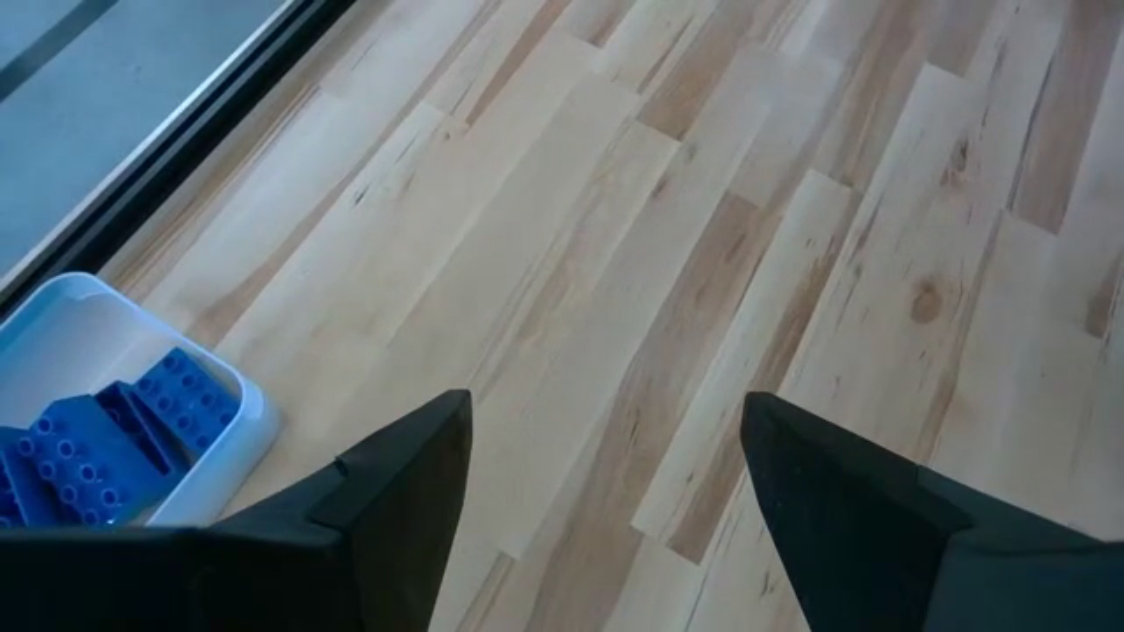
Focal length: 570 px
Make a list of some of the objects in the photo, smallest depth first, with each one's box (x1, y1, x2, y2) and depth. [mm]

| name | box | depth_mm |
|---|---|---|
| blue plastic block | [16, 395, 179, 527] | 278 |
| blue plastic block | [95, 381, 190, 481] | 305 |
| blue plastic block | [135, 349, 239, 456] | 306 |
| white plastic bin | [0, 274, 277, 527] | 311 |

